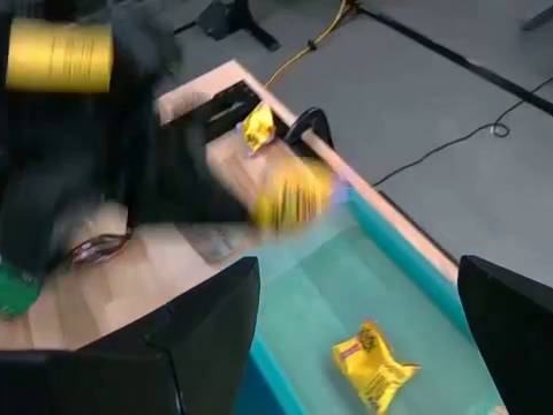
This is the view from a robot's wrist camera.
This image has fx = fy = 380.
1. For this frame, decide whether the end effector is aligned with the bright yellow packet @ column 289, row 212 to within 3 cm. Reply YES or NO.
NO
2. How far do I shift left or right to line up with the yellow candy packet @ column 376, row 374?
3.4 cm right
3. Distance from the end of the fingers to the teal bin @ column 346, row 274, please.
approx. 33.5 cm
